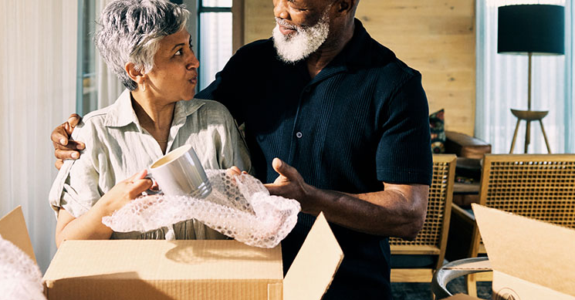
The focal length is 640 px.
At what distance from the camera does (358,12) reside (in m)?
6.44

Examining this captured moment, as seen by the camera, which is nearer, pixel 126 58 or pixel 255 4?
pixel 126 58

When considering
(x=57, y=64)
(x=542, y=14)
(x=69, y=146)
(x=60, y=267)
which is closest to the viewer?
(x=60, y=267)

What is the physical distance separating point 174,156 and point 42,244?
312 centimetres

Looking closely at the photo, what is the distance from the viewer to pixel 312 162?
52.9 inches

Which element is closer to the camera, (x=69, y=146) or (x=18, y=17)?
(x=69, y=146)

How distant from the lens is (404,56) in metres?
6.56

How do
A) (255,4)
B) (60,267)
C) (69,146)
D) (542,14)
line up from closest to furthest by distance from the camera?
1. (60,267)
2. (69,146)
3. (542,14)
4. (255,4)

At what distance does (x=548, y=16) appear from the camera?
17.4 ft

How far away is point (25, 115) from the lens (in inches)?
127

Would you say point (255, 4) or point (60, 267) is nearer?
point (60, 267)

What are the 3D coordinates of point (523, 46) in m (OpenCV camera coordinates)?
(1.97, -0.87, 5.37)

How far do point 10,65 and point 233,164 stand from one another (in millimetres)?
2120

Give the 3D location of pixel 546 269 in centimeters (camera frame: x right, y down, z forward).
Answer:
(29, 13, 72)

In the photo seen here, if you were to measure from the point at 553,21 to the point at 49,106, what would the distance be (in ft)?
13.2

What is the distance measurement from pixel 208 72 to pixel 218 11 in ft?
2.86

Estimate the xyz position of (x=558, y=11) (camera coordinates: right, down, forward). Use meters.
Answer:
(2.23, -1.15, 5.31)

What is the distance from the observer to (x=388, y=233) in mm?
1259

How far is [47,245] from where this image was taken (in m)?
3.79

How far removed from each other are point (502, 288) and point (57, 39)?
11.9 feet

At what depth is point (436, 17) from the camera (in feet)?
21.4

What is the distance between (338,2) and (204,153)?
0.43 meters

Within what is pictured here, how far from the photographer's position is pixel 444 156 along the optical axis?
2878 millimetres
